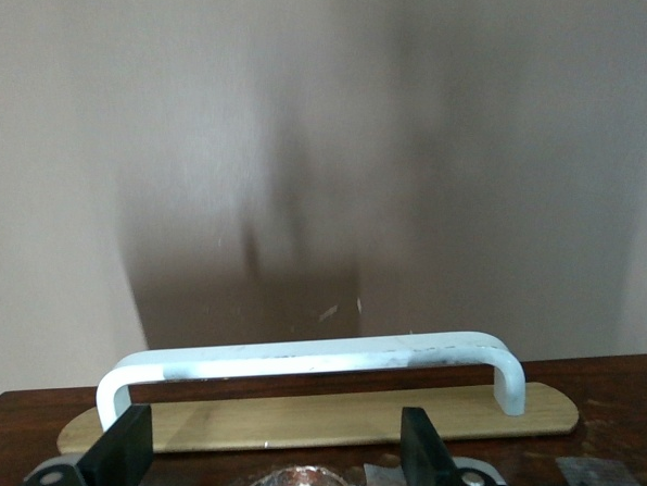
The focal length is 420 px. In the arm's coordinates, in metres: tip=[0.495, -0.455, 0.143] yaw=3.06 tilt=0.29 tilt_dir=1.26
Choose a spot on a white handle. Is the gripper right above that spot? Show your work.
White handle: at (311, 359)
Going straight down, the gripper lands at: (301, 269)
Offset right in the image ~ 0.014 m
Offset up in the image ~ 0.025 m, ignoring height (the point only appears below the landing spot because of the viewpoint)
Image right, in the arm's axes = (cos(yaw), sin(yaw)) = (cos(3.06), sin(3.06)) = (-0.997, 0.082)
Image up, in the arm's axes = (-sin(yaw), cos(yaw)) = (-0.082, -0.997)
Move = offset right * image right + offset up * image up = 0.014 * (-0.997, 0.082) + 0.025 * (-0.082, -0.997) = (-0.016, -0.024) m
New position = tip + move = (0.495, -0.455) + (-0.016, -0.024) = (0.479, -0.479) m
Length of the move = sqrt((-0.016)**2 + (-0.024)**2) = 0.029 m
Lined up (within 0.02 m)? 0.029 >= 0.02, so no
